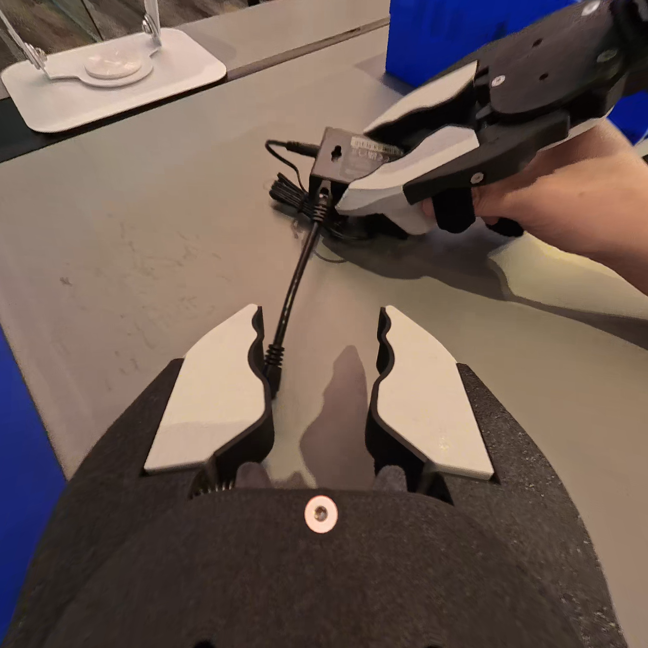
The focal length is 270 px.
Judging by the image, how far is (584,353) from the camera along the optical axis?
19.1cm

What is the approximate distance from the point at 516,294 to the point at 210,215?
0.26m

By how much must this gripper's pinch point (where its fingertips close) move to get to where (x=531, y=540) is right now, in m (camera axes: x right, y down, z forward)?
(0.039, 0.048, -0.094)

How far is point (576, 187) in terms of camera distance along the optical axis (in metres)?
0.15

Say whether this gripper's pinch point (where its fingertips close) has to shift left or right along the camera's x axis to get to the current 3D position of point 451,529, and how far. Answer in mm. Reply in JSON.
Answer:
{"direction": "right", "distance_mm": 23}

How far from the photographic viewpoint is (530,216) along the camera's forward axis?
0.525 feet

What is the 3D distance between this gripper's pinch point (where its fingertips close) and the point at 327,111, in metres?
0.29

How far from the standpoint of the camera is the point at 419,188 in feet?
0.50

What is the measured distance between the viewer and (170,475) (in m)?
0.06

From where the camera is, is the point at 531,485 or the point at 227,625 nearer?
the point at 227,625

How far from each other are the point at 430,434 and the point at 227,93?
0.42m

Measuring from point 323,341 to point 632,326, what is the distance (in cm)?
22.9

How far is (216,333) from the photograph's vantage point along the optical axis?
103 mm

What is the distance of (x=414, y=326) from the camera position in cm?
11.0

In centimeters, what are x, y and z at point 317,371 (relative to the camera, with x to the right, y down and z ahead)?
(-0.4, 3.1, 18.0)

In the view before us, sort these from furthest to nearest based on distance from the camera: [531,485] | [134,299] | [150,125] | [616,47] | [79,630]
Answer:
[150,125] → [134,299] → [616,47] → [531,485] → [79,630]

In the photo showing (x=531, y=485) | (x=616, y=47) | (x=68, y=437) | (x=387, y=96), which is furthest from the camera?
(x=387, y=96)

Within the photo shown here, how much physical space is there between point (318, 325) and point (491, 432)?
13.7 cm

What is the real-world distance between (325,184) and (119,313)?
6.76 inches

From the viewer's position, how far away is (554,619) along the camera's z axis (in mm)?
39

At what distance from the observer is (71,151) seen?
0.27m

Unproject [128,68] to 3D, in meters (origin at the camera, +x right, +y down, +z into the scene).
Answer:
(-0.229, -0.299, 0.317)

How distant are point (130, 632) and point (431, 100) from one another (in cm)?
24.9

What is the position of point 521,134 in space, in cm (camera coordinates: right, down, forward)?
(9.1, -8.8, 12.6)

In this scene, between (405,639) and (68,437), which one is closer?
(405,639)

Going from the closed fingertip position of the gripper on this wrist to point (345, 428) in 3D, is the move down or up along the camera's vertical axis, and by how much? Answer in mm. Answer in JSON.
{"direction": "down", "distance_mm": 71}

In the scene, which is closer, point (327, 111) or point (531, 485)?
point (531, 485)
